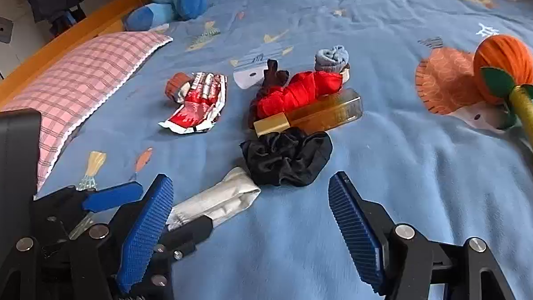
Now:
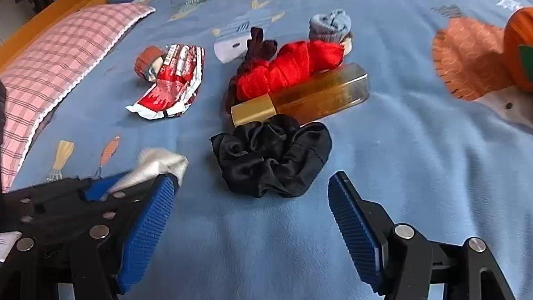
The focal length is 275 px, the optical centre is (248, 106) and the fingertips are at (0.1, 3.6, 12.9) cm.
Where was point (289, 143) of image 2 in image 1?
[300, 147]
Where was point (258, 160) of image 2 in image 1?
[277, 159]
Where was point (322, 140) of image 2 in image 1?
[325, 144]
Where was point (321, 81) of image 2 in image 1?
[325, 103]
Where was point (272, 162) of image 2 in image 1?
[288, 159]
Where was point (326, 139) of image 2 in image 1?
[328, 143]
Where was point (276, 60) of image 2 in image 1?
[288, 86]
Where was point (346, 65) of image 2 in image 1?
[344, 90]
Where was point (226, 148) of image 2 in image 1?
[253, 150]
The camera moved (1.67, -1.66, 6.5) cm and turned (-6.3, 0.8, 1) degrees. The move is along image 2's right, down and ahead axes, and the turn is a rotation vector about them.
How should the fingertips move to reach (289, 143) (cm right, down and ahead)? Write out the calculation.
Match in image 1: (300, 147)
Lens distortion: small
Corrected for the turn = (300, 147) rotated by (6.3, -0.8, -1) degrees = (296, 116)
Disparity in y = 116 - 143 = -27 px
Pixels from centre = 116 - 106 = 10 px
Depth = (focal length × move down - pixels from centre × move ahead) / disparity = (275 × (-1.66) - 10 × 6.5) / (-27) = (-456.5 - 65) / (-27) = -521.5 / (-27) = 19.3 cm
Right of the camera = (x - centre x) × depth / focal length = (289 - 248) × 19.3 / 275 = 2.9 cm
Down from the camera = (y - centre y) × depth / focal length = (143 - 106) × 19.3 / 275 = 2.6 cm
Offset = (right, down, depth) - fingertips = (2.9, 2.6, 19.3) - (0.1, 3.6, 12.9) = (2.8, -1.0, 6.4) cm
Between the fingers? no
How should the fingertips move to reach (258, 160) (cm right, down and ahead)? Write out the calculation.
Match in image 1: (277, 159)
Lens distortion: small
Corrected for the turn = (277, 159) rotated by (6.3, -0.8, -1) degrees = (273, 128)
Disparity in y = 128 - 160 = -32 px
Pixels from centre = 128 - 106 = 22 px
Depth = (focal length × move down - pixels from centre × move ahead) / disparity = (275 × (-1.66) - 22 × 6.5) / (-32) = (-456.5 - 143) / (-32) = -599.5 / (-32) = 18.7 cm
Right of the camera = (x - centre x) × depth / focal length = (258 - 248) × 18.7 / 275 = 0.7 cm
Down from the camera = (y - centre y) × depth / focal length = (160 - 106) × 18.7 / 275 = 3.7 cm
Offset = (right, down, depth) - fingertips = (0.7, 3.7, 18.7) - (0.1, 3.6, 12.9) = (0.6, 0.1, 5.8) cm
Between the fingers? no
